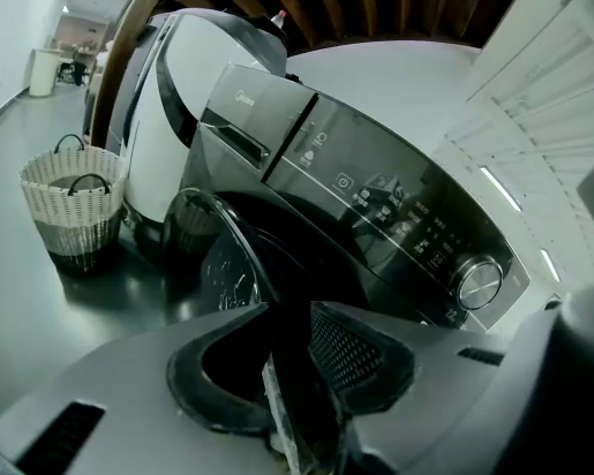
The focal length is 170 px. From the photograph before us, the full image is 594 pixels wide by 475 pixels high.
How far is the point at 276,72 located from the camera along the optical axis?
1.684 ft

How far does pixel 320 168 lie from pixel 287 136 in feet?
0.187

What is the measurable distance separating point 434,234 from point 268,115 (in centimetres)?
24.3

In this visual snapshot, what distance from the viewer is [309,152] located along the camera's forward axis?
0.188 meters

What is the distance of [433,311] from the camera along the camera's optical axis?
7.12 inches

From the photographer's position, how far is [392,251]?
7.14 inches

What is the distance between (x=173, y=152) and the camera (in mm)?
465

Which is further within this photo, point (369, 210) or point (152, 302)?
point (152, 302)

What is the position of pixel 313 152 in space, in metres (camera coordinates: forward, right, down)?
(0.187, 0.020, -0.098)

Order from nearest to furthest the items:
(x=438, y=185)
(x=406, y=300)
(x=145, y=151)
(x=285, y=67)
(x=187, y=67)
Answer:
(x=438, y=185)
(x=406, y=300)
(x=187, y=67)
(x=145, y=151)
(x=285, y=67)

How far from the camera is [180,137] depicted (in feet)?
1.457

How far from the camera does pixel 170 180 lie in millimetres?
517

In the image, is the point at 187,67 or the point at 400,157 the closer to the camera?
the point at 400,157

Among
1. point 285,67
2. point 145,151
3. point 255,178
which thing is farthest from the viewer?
point 285,67

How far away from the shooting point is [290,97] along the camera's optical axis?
0.572 feet

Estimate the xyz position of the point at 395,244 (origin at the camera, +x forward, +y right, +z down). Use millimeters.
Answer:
(179, 107, 10)

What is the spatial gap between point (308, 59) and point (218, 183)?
72.48 inches

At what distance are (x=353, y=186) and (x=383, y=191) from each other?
3.2cm

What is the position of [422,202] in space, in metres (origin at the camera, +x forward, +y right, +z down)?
(0.157, 0.131, -0.034)

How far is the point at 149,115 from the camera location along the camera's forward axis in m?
0.386

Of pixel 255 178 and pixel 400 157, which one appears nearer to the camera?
pixel 400 157

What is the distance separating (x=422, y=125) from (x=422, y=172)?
1.641 m

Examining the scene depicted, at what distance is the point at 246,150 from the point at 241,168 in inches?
1.07
